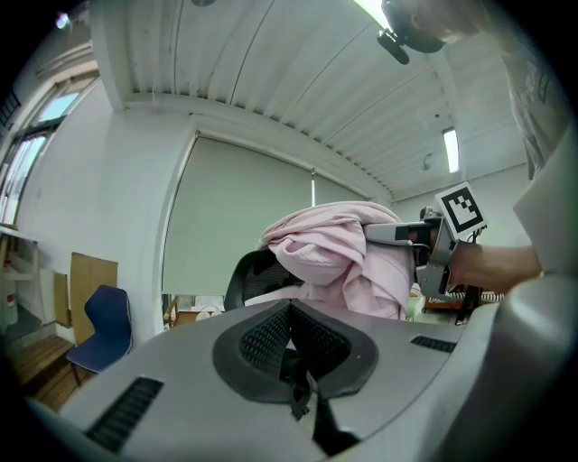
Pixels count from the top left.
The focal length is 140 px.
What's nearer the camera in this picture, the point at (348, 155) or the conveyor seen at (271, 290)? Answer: I can't spot any conveyor.
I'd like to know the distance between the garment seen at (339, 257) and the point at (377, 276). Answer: 6.7 cm
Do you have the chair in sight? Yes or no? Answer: yes
